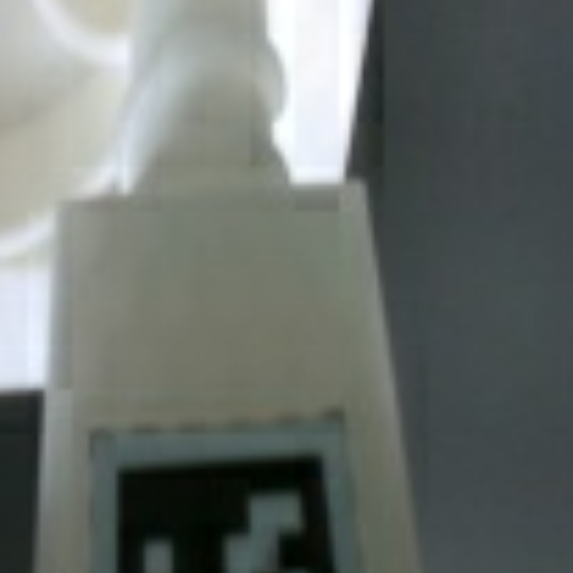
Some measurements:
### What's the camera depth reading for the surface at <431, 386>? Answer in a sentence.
From the look of it, the surface at <431, 386> is 257 mm from the camera.

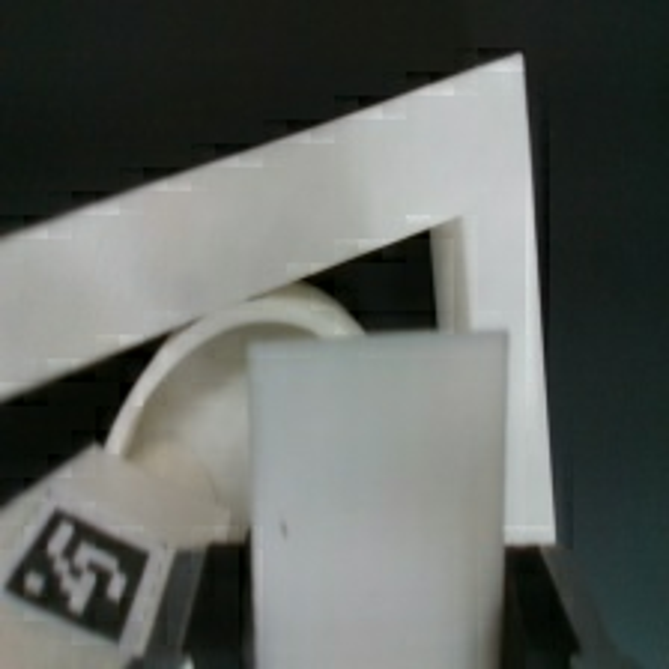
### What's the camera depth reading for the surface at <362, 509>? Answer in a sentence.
From the look of it, the surface at <362, 509> is 72 mm from the camera.

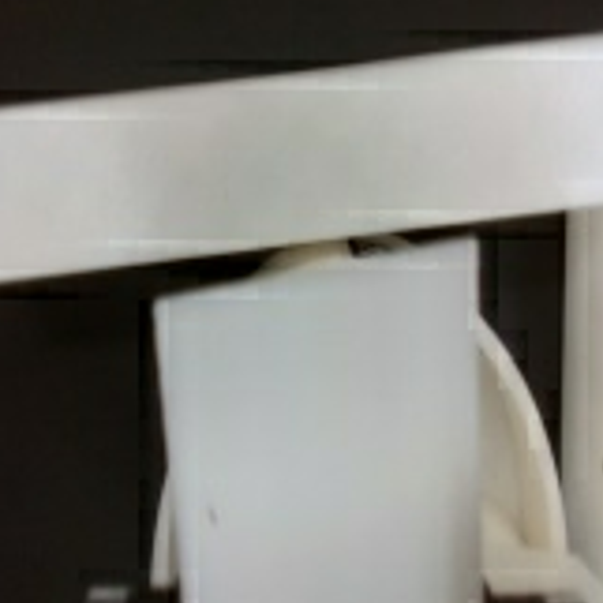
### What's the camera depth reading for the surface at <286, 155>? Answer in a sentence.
From the look of it, the surface at <286, 155> is 125 mm from the camera.

